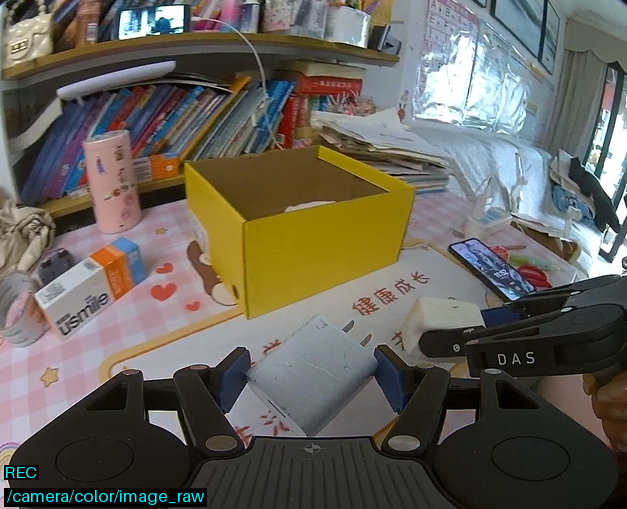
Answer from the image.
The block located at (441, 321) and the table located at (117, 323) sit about 32.5 cm from each other.
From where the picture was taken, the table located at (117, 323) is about 29.6 cm away.
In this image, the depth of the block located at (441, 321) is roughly 19.5 cm.
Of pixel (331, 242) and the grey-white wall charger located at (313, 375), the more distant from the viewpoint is pixel (331, 242).
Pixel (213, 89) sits 58.5 cm from the camera.
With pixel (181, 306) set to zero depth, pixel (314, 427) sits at -22.1 cm.
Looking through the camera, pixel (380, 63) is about 73.2 cm away.
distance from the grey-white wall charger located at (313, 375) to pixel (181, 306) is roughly 25.7 cm
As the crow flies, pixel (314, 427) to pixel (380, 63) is 88.1 cm.
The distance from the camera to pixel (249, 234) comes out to 27.3 cm.
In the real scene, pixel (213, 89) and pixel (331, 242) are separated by 48.5 cm, point to point.
